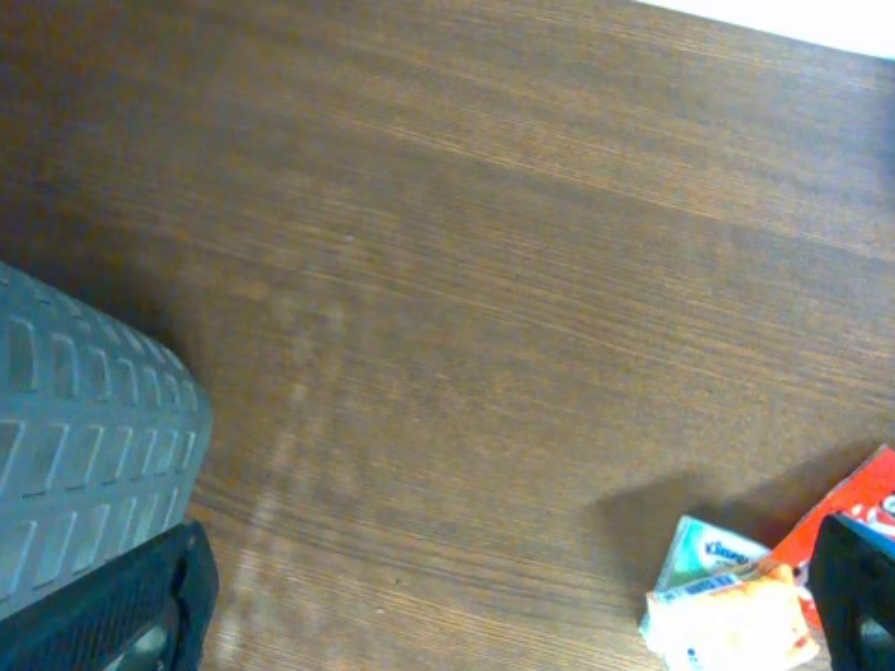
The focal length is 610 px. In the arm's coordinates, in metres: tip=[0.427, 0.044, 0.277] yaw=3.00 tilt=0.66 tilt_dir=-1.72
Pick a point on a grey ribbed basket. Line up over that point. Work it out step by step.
Grey ribbed basket: pixel (64, 419)
Spot straight below the gripper: (511, 486)
Gap right in the picture ≈ -0.167 m
Gap up in the picture ≈ 0.027 m
Picture right, in the arm's axes = (cos(yaw), sin(yaw)) = (cos(3.00), sin(3.00)) = (-0.990, 0.141)
Picture up, in the arm's axes = (-sin(yaw), cos(yaw)) = (-0.141, -0.990)
Move = gap right × picture right + gap up × picture up = -0.167 × (-0.990, 0.141) + 0.027 × (-0.141, -0.990) = (0.162, -0.050) m
Goal = tip + move = (0.427, 0.044) + (0.162, -0.050) = (0.589, -0.006) m
Distance to move = √(0.162² + (-0.050)²) = 0.170 m
Lined up before the move (within 0.02 m)? 0.170 ≥ 0.02, so no
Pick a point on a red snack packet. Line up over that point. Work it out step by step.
Red snack packet: pixel (882, 496)
Spot straight below the gripper: (511, 486)
Gap right in the picture ≈ 0.224 m
Gap up in the picture ≈ -0.003 m
Picture right, in the arm's axes = (cos(yaw), sin(yaw)) = (cos(3.00), sin(3.00)) = (-0.990, 0.141)
Picture up, in the arm's axes = (-sin(yaw), cos(yaw)) = (-0.141, -0.990)
Move = gap right × picture right + gap up × picture up = 0.224 × (-0.990, 0.141) + (-0.003) × (-0.141, -0.990) = (-0.221, 0.035) m
Goal = tip + move = (0.427, 0.044) + (-0.221, 0.035) = (0.206, 0.079) m
Distance to move = √((-0.221)² + 0.035²) = 0.224 m
Lined up before the move (within 0.02 m)? 0.224 ≥ 0.02, so no
